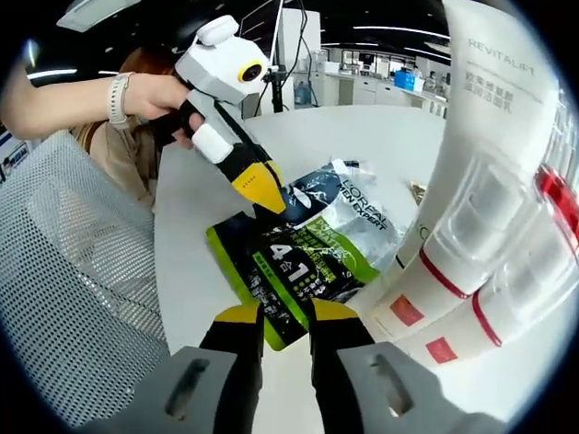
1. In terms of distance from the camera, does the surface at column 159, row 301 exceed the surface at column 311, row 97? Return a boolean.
False
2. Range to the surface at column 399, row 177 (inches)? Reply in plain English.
Relative to the camera, the surface at column 399, row 177 sits at a depth of 9.1 in.
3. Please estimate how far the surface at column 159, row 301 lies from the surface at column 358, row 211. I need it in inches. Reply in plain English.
As the crow flies, the surface at column 159, row 301 to the surface at column 358, row 211 is 7.6 in.
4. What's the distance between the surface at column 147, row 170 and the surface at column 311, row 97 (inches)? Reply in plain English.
The surface at column 147, row 170 and the surface at column 311, row 97 sit about 136.8 in from each other.
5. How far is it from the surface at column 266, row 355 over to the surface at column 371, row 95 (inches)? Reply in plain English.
The distance from the surface at column 266, row 355 to the surface at column 371, row 95 is 119.6 in.
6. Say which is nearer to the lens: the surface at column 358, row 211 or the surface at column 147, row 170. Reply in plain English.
The surface at column 358, row 211 and the surface at column 147, row 170 differ in depth, and the closer of them is the surface at column 358, row 211.
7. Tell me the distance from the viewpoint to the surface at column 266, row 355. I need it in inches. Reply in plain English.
The camera is separated from the surface at column 266, row 355 by 3.8 in.
